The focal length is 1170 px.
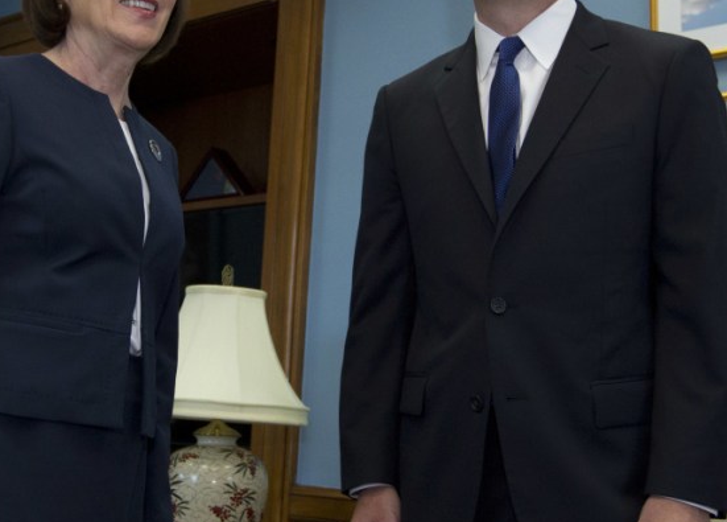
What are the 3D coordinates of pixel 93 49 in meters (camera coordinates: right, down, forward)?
(-0.32, -0.25, 1.35)

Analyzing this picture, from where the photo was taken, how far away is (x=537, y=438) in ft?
3.83

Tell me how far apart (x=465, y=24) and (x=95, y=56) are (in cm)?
160

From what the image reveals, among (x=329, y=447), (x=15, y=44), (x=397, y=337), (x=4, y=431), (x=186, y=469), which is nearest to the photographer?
(x=4, y=431)

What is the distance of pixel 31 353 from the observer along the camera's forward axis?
1147 millimetres

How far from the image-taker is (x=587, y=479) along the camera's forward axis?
115cm

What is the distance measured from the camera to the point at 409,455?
1.27m

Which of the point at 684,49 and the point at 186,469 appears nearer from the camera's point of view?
the point at 684,49

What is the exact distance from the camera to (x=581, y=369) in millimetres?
1184

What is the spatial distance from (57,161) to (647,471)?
67cm

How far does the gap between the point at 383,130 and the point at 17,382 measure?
0.56 m

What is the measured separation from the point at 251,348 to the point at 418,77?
1.22 m

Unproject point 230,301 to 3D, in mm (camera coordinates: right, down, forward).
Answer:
(-295, 90, 2576)

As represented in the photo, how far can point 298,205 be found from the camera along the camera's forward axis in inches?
119

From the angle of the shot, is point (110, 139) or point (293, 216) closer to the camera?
point (110, 139)

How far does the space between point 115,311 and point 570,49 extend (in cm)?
57

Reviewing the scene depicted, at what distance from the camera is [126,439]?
4.02ft

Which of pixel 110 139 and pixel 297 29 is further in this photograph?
pixel 297 29

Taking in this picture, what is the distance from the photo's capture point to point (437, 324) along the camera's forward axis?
1290mm

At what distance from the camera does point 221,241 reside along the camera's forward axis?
3.98 m

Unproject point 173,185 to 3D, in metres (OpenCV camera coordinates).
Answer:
(-0.23, -0.09, 1.39)

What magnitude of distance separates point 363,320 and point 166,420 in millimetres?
258

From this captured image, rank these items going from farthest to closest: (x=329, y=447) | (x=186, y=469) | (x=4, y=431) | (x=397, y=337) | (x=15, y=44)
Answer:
(x=15, y=44), (x=329, y=447), (x=186, y=469), (x=397, y=337), (x=4, y=431)
